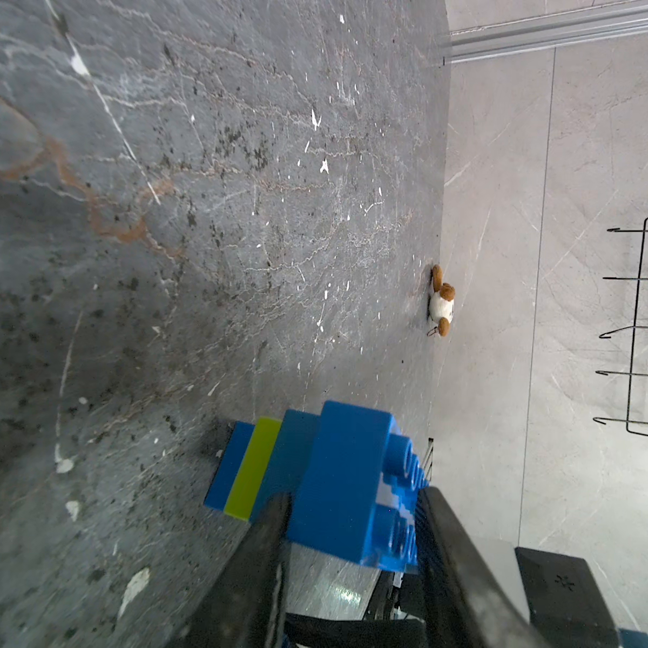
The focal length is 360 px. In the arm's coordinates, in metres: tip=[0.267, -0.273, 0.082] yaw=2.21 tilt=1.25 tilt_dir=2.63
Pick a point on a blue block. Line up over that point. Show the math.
Blue block: at (336, 483)
Where the gripper would land: (354, 515)
Gap right in the picture ≈ 0.000 m
Gap up in the picture ≈ 0.007 m
Picture right, in the arm's axes = (cos(yaw), sin(yaw)) = (cos(2.21), sin(2.21)) = (-0.597, 0.803)
Picture up, in the arm's axes = (-sin(yaw), cos(yaw)) = (-0.803, -0.597)
Move = gap right × picture right + gap up × picture up = 0.000 × (-0.597, 0.803) + 0.007 × (-0.803, -0.597) = (-0.006, -0.004) m
Goal = tip + move = (0.267, -0.273) + (-0.006, -0.004) = (0.261, -0.277) m
Length of the move = √((-0.006)² + (-0.004)²) = 0.007 m
Lined up before the move (within 0.02 m)? 0.007 < 0.02, so yes
